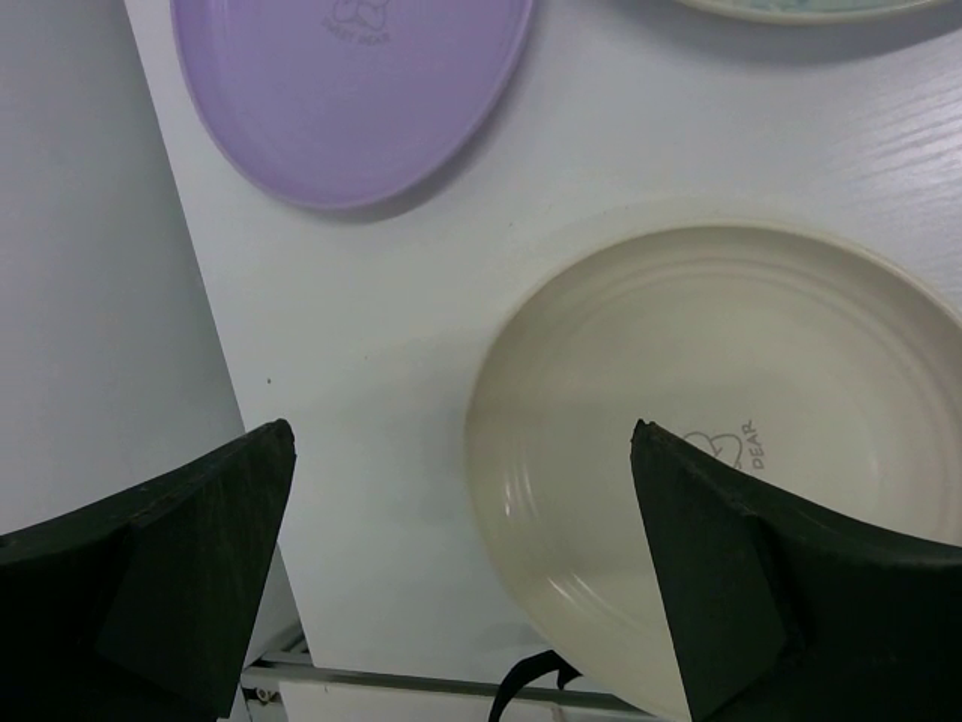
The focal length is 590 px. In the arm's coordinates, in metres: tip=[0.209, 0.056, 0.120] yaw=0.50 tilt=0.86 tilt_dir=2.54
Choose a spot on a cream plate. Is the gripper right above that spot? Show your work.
Cream plate: pixel (783, 349)
Spot straight below the gripper: (599, 372)
Error right in the picture ≈ 0.070 m
Error up in the picture ≈ 0.012 m
Picture right, in the arm's axes = (cos(yaw), sin(yaw)) = (cos(0.50), sin(0.50)) = (0.878, 0.479)
Picture up, in the arm's axes = (-sin(yaw), cos(yaw)) = (-0.479, 0.878)
Move = error right · picture right + error up · picture up = 0.070 · (0.878, 0.479) + 0.012 · (-0.479, 0.878) = (0.056, 0.044) m
Target = tip + move = (0.209, 0.056) + (0.056, 0.044) = (0.265, 0.100) m
Length of the move = √(0.056² + 0.044²) = 0.071 m
Lined up (within 0.02 m)? 0.071 ≥ 0.02, so no
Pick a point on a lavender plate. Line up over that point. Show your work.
Lavender plate: pixel (335, 101)
Spot straight below the gripper: (599, 372)
Error right in the picture ≈ -0.128 m
Error up in the picture ≈ 0.126 m
Picture right, in the arm's axes = (cos(yaw), sin(yaw)) = (cos(0.50), sin(0.50)) = (0.878, 0.479)
Picture up, in the arm's axes = (-sin(yaw), cos(yaw)) = (-0.479, 0.878)
Move = error right · picture right + error up · picture up = -0.128 · (0.878, 0.479) + 0.126 · (-0.479, 0.878) = (-0.173, 0.049) m
Target = tip + move = (0.209, 0.056) + (-0.173, 0.049) = (0.036, 0.105) m
Length of the move = √((-0.173)² + 0.049²) = 0.180 m
Lined up already (within 0.02 m)? 0.180 ≥ 0.02, so no
